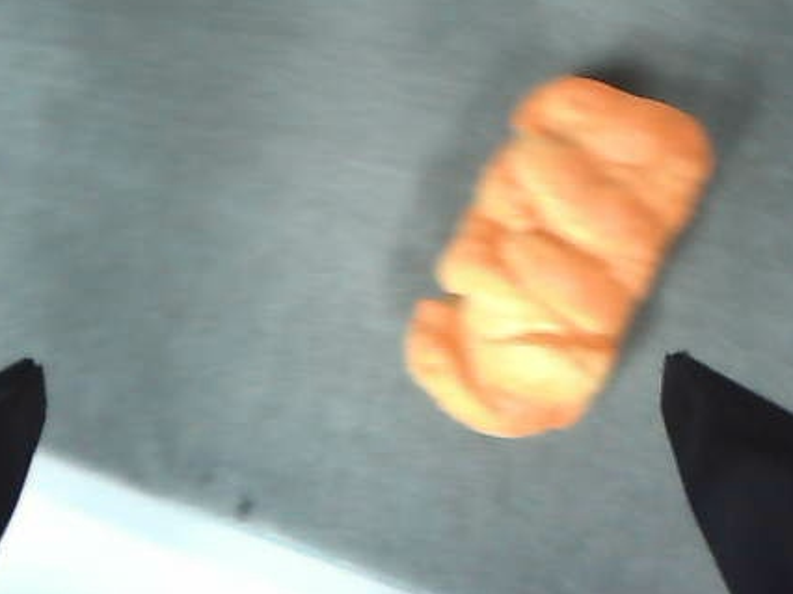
Operator: Measure the gap from the fingertips to the bread.
Robot: 12.2 centimeters
